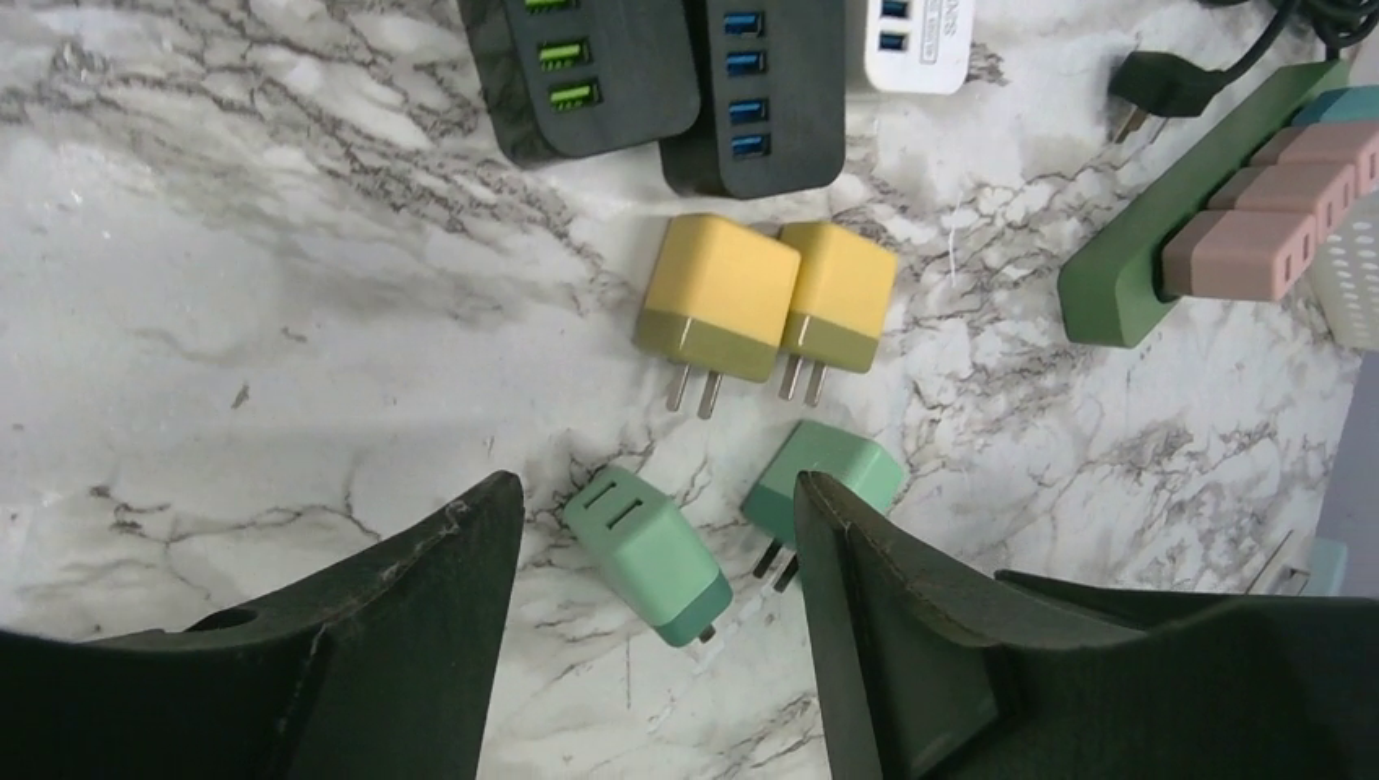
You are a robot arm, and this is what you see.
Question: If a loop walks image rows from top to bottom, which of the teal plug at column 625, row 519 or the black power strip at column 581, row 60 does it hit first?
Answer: The black power strip

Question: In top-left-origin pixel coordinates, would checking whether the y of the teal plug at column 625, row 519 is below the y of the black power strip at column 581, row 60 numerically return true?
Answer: No

